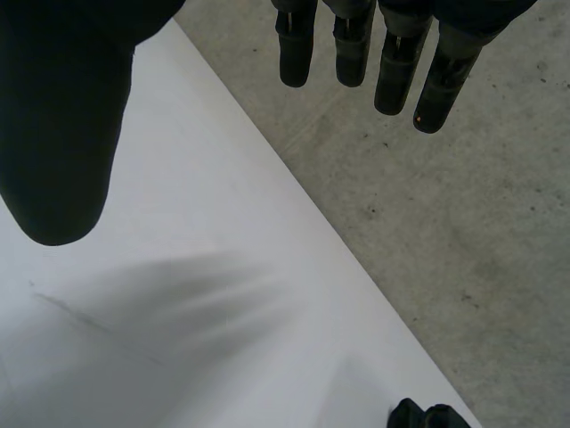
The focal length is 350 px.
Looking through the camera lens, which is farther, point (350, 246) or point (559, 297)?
point (350, 246)

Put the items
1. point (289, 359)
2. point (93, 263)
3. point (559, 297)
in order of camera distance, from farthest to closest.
point (559, 297) → point (289, 359) → point (93, 263)

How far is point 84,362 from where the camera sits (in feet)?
0.58

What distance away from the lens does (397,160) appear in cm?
60.4

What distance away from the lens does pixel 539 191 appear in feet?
1.67

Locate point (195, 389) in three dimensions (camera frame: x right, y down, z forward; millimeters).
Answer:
(-53, 108, 213)

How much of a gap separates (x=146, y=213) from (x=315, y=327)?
20.2 centimetres

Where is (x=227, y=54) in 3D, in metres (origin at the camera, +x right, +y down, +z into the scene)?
(-0.120, -0.346, 0.774)

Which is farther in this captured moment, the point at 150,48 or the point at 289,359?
the point at 150,48

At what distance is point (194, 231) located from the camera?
320 millimetres

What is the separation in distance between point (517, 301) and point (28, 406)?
0.59m

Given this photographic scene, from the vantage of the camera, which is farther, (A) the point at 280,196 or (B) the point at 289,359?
(A) the point at 280,196

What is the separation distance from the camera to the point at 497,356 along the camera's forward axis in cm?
53.3

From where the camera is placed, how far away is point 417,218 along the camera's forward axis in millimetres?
588

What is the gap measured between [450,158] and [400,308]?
26.5 centimetres

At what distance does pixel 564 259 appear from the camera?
49.5 cm

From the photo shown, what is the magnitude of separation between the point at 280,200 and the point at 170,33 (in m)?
0.46

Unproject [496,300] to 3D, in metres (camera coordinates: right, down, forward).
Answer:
(0.329, 0.138, 0.534)

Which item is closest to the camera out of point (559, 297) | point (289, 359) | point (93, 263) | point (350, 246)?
point (93, 263)

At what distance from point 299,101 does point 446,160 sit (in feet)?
0.97

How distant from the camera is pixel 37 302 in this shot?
18.0 centimetres

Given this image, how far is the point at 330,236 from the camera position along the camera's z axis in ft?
2.00

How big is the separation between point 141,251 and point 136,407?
0.11 meters
